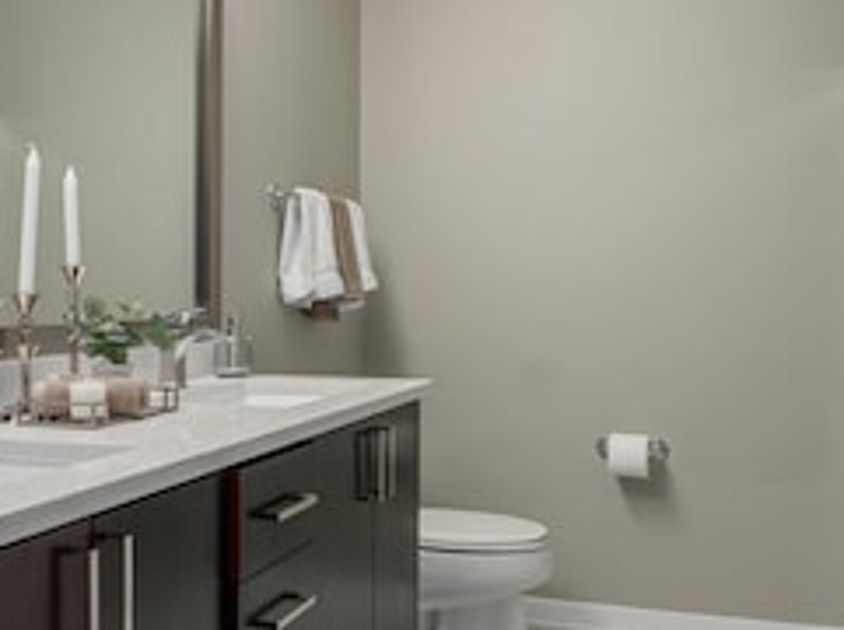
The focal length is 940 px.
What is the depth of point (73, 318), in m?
1.78
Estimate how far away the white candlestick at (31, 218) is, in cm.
173.7
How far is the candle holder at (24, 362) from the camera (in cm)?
162.4
